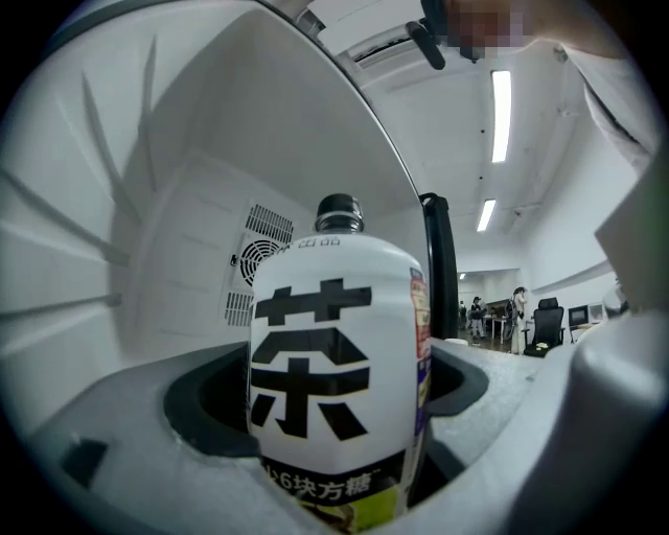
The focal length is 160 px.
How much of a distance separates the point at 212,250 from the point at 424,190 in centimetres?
373.6

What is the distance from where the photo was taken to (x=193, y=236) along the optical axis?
162 mm

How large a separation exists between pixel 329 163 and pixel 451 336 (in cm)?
32.6

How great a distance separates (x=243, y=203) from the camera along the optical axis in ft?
0.711

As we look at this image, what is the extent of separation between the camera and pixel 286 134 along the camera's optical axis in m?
0.157

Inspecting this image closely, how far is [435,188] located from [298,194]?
3593 millimetres

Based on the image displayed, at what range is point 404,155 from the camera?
7.233ft

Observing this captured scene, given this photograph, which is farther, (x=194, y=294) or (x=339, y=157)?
(x=339, y=157)

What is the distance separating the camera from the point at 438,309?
22.4cm

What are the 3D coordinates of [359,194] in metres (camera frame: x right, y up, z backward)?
(0.044, 0.125, -0.263)

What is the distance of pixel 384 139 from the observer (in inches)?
6.19

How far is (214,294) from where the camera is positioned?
179 millimetres

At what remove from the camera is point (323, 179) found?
23.3 centimetres

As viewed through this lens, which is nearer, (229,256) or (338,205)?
(338,205)

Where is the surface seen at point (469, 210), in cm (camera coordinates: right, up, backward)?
(325.9, 132.3, -298.8)

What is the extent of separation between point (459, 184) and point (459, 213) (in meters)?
1.048

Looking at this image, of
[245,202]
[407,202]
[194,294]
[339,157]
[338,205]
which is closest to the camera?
[338,205]
